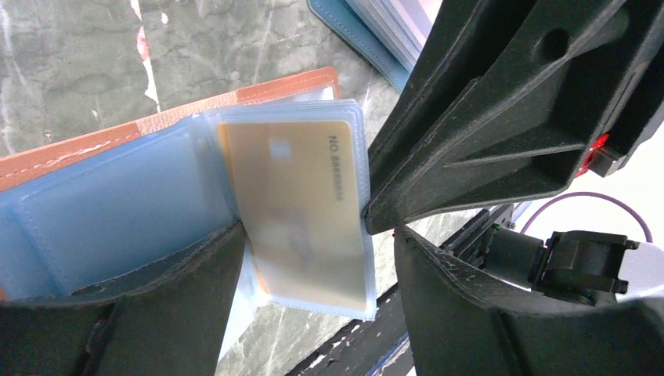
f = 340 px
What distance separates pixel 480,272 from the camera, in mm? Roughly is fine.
That's 91 mm.
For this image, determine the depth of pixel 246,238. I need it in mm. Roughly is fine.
Its depth is about 148 mm.
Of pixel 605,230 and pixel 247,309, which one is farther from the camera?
Pixel 605,230 is more distant.
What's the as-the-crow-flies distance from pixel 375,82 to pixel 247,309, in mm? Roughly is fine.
~147 mm
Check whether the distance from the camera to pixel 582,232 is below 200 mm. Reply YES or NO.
NO
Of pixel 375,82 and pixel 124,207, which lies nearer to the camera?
That would be pixel 124,207.
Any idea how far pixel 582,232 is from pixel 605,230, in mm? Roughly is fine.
Around 314 mm, point to point.
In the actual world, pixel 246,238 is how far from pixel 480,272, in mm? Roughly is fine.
I get 97 mm.
